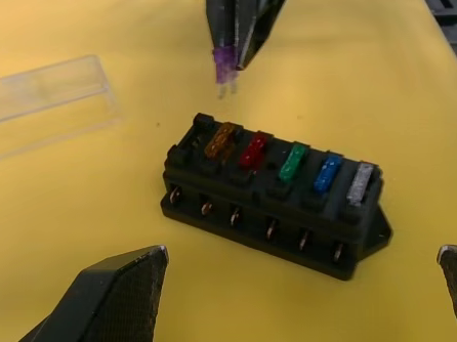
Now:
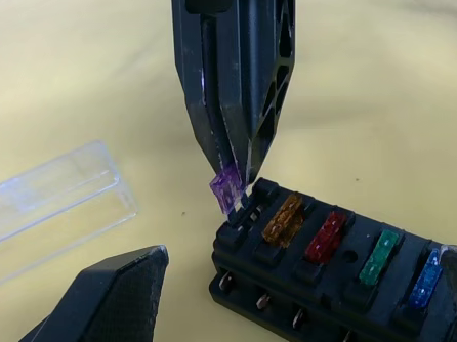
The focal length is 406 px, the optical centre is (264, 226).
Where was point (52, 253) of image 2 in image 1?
[44, 139]
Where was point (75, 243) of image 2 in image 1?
[64, 134]
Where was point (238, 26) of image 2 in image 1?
out of view
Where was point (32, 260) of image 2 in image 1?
[26, 142]
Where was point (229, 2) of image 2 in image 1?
out of view
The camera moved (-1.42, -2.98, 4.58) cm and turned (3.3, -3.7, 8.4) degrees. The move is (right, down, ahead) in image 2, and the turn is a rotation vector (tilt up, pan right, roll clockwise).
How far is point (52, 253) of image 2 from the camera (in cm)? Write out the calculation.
Same point in image 1: (44, 139)
Lens distortion: small
Without the rotation = (44, 139) rotated by (-3.3, 3.7, -8.4) degrees = (70, 195)
Parallax in y = 195 - 253 = -58 px
Pixels from centre = 195 - 226 = -31 px
Depth = (focal length × move down - pixels from centre × move ahead) / parallax = (406 × (-2.98) - (-31) × 4.58) / (-58) = (-1209.88 - (-141.98)) / (-58) = -1067.9 / (-58) = 18.4 cm
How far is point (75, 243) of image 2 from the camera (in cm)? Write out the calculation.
Same point in image 1: (64, 134)
Lens distortion: small
Without the rotation = (64, 134) rotated by (-3.3, 3.7, -8.4) degrees = (88, 188)
Parallax in y = 188 - 243 = -55 px
Pixels from centre = 188 - 226 = -38 px
Depth = (focal length × move down - pixels from centre × move ahead) / parallax = (406 × (-2.98) - (-38) × 4.58) / (-55) = (-1209.88 - (-174.04)) / (-55) = -1035.84 / (-55) = 18.8 cm
